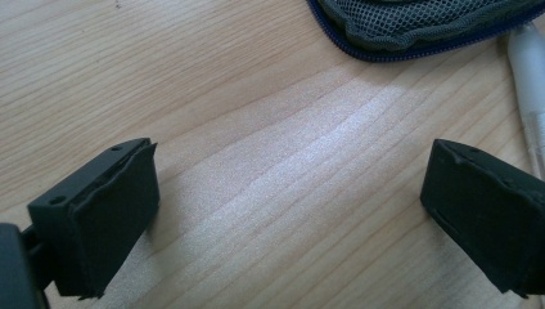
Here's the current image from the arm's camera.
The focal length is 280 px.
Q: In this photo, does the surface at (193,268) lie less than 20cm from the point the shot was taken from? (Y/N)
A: Y
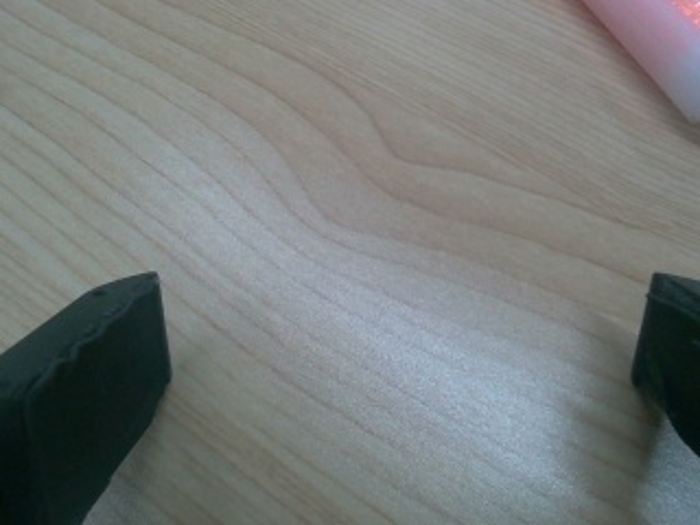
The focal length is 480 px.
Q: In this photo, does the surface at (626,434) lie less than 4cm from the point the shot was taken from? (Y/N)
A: N
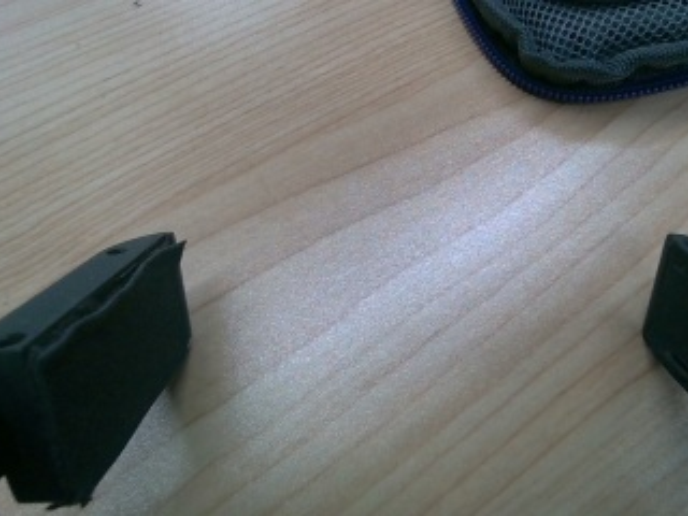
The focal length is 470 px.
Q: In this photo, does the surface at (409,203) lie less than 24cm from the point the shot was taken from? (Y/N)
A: Y
